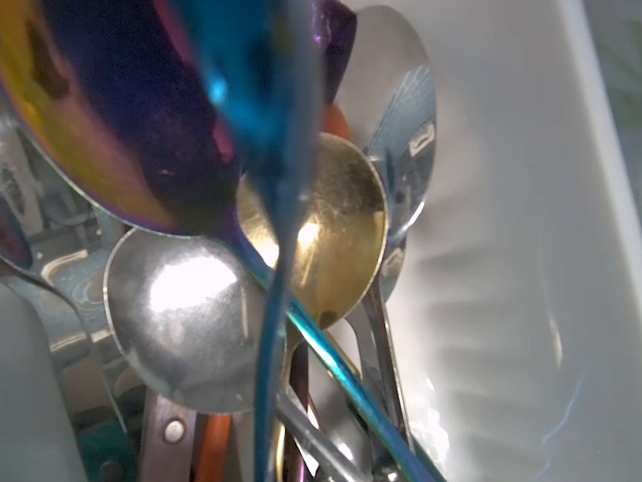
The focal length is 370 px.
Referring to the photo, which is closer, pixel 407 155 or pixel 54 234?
pixel 54 234

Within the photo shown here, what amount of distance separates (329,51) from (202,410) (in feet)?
0.30

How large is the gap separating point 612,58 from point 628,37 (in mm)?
15

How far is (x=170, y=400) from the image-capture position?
7.9 cm

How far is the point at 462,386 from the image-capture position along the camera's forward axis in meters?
0.14

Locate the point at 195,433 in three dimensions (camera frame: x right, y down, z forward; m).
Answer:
(-0.031, 0.045, 0.085)

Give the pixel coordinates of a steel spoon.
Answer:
(183, 322)

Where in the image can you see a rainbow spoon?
[99, 103]

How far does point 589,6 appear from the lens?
19.3 cm

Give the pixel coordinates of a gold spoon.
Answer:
(343, 219)

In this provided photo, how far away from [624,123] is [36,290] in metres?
0.24

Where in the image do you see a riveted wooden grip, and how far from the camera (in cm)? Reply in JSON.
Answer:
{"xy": [171, 449], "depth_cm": 8.1}

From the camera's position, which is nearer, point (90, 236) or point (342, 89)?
point (90, 236)

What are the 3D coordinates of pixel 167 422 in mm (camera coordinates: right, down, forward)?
(-37, 41, 81)

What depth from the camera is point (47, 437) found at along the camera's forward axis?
88 mm

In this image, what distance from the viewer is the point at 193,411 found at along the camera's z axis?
8.3 centimetres

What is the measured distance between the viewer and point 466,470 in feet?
0.45

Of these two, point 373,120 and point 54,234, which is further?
point 373,120

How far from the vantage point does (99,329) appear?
0.08 m

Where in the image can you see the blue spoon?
(251, 74)

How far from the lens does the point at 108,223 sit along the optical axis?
0.08 metres
